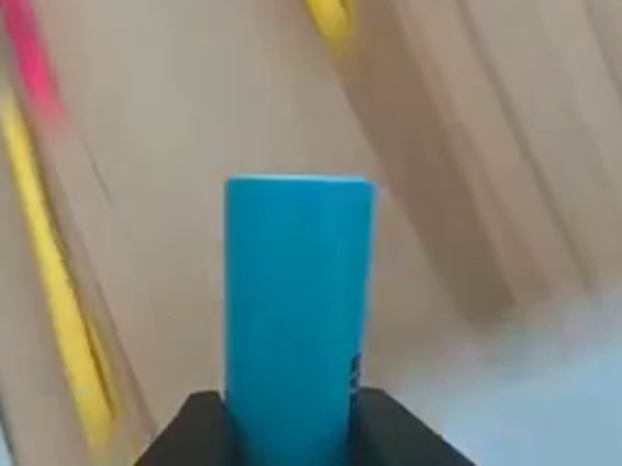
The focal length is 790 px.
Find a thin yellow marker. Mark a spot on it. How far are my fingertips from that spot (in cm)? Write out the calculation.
Where the fingertips would meet: pixel (279, 428), depth ≈ 10.9 cm
Thin yellow marker: pixel (81, 357), depth ≈ 29.8 cm
Ahead = object depth − fingertip depth = 29.8 − 10.9 = 18.9 cm
Right of the fingertips ≈ -5.6 cm
Down from the fingertips ≈ 0.6 cm
Straight-line distance = √(ahead² + right² + down²) = √(18.9² + (-5.6)² + 0.6²) = 19.7 cm
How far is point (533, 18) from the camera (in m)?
0.278
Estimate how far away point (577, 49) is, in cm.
27.6
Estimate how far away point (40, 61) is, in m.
0.299
